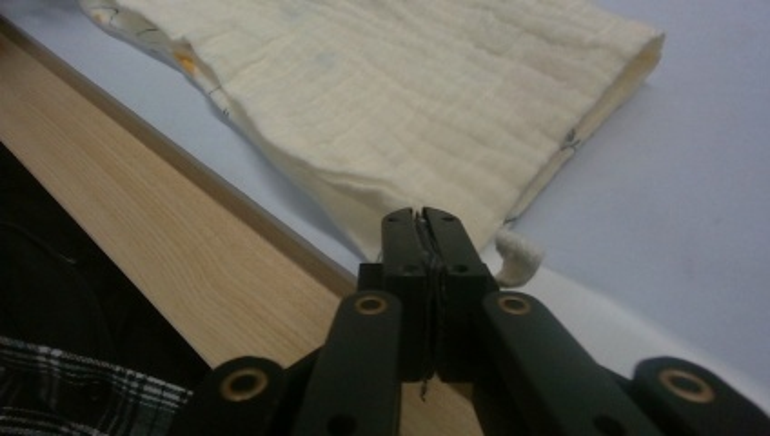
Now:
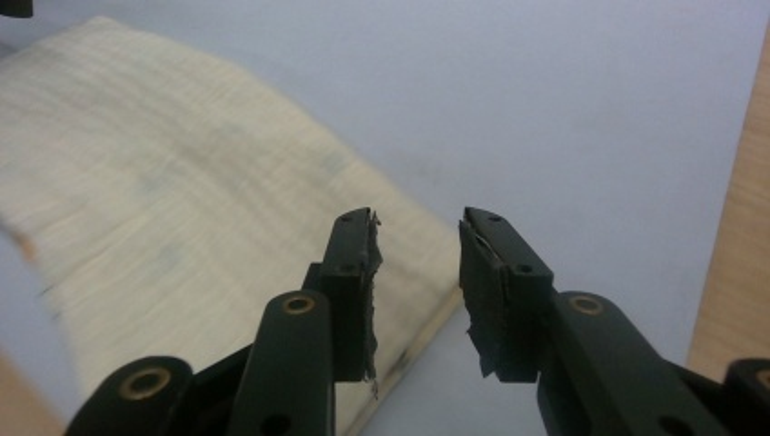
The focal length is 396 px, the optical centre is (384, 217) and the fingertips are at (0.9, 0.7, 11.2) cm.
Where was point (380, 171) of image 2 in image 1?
out of view
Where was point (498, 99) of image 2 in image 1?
out of view
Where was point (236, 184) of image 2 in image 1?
[382, 2]
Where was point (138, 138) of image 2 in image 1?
out of view
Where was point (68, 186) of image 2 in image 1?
[218, 14]
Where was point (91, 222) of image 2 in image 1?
[246, 37]
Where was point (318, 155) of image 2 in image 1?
out of view
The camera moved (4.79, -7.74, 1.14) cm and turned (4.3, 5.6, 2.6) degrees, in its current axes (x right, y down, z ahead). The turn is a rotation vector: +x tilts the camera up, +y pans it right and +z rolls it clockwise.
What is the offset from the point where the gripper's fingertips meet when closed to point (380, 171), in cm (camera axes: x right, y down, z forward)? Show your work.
Match in image 1: out of view, so can't triangulate
Depth by eye: about 20.0 cm
Right of the camera = (x - centre x) * depth / focal length = (380 - 384) * 20.0 / 396 = -0.2 cm
Down from the camera = (y - centre y) * depth / focal length = (171 - 217) * 20.0 / 396 = -2.3 cm
From the fingertips = (right, down, depth) - fingertips = (-0.2, -2.3, 20.0) - (0.9, 0.7, 11.2) = (-1.1, -3.0, 8.8) cm
Between the fingers? no
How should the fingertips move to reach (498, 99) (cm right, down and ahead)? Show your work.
Match in image 1: out of view, so can't triangulate
Depth by eye: about 22.6 cm
Right of the camera = (x - centre x) * depth / focal length = (498 - 384) * 22.6 / 396 = 6.5 cm
Down from the camera = (y - centre y) * depth / focal length = (99 - 217) * 22.6 / 396 = -6.7 cm
From the fingertips = (right, down, depth) - fingertips = (6.5, -6.7, 22.6) - (0.9, 0.7, 11.2) = (5.6, -7.4, 11.4) cm
Between the fingers? no
